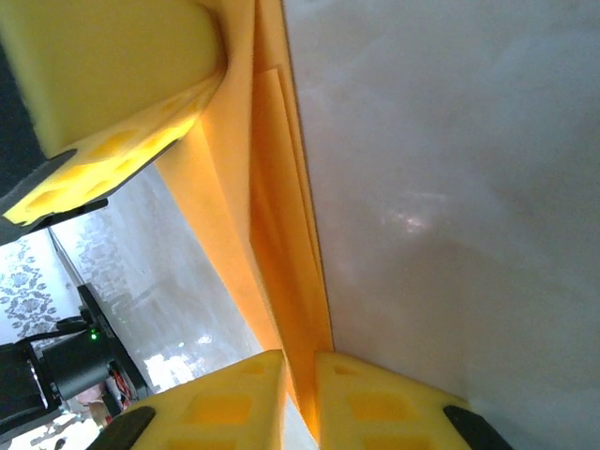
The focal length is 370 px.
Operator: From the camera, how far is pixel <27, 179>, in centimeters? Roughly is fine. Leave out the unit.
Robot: 6
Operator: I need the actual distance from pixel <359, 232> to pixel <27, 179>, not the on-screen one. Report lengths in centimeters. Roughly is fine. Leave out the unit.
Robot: 6
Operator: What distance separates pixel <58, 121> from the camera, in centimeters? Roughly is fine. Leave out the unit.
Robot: 6
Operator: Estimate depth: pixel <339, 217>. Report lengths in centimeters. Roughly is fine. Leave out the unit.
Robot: 7
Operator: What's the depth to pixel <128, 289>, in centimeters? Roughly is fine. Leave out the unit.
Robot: 27
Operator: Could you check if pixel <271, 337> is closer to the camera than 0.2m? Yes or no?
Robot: Yes
